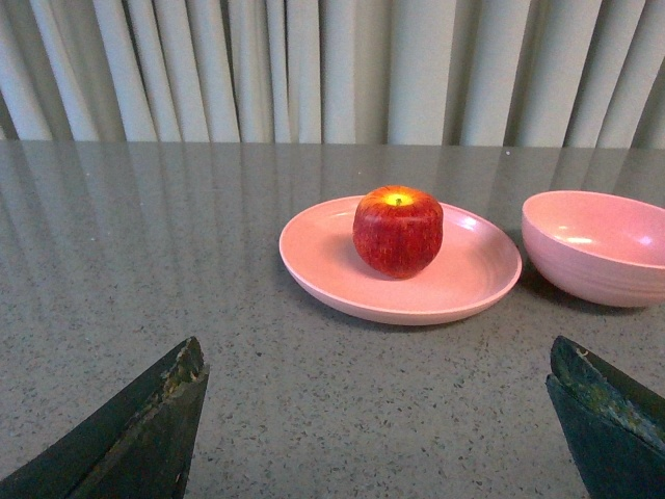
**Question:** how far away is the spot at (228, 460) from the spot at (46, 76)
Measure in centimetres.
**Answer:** 74.5 cm

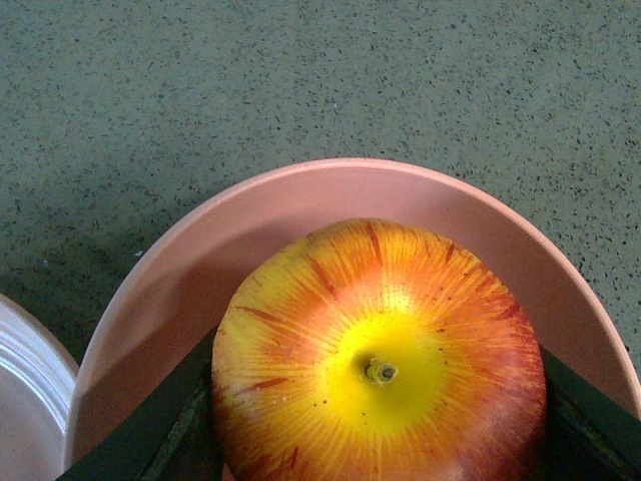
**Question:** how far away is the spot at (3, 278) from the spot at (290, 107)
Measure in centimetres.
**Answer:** 13.8 cm

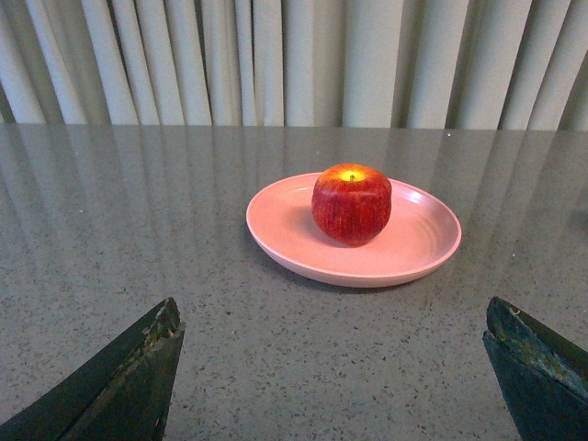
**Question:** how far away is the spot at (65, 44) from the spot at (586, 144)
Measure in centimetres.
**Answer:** 94.4 cm

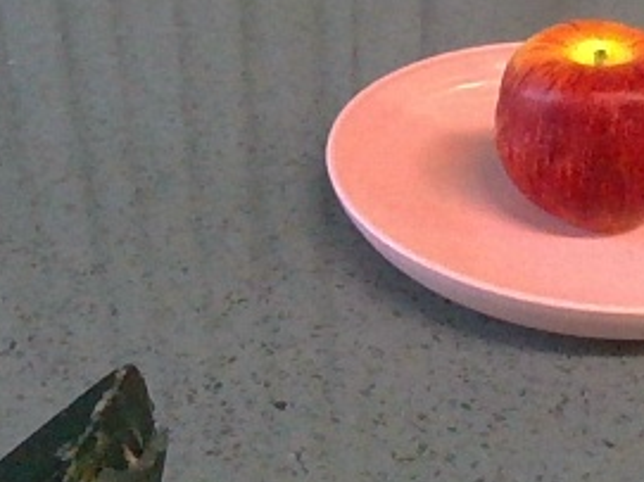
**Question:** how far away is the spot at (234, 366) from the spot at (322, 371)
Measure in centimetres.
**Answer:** 2.6 cm

